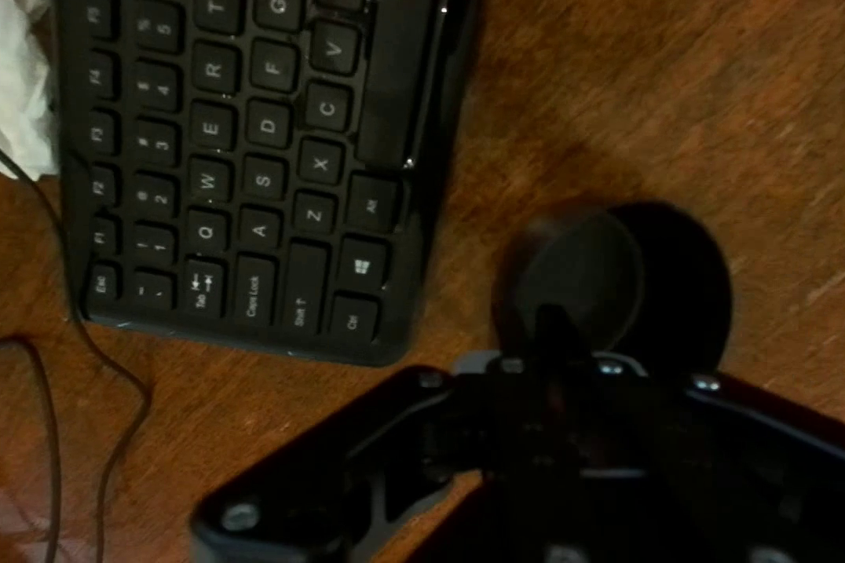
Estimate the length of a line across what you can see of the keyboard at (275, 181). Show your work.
Real size ≈ 13.8 cm
Edges: (61, 181), (445, 181)
Size in the image = 445 - 61 = 384 px
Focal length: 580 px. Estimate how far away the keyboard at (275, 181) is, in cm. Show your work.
Depth = focal length · real size / size in the image = 580 · 13.8 / 384 = 20.8 cm
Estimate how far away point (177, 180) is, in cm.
20.5
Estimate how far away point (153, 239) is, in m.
0.21
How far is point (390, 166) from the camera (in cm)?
20.2
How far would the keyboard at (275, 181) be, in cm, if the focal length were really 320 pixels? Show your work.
Depth = focal length · real size / size in the image = 320 · 13.8 / 384 = 11.5 cm
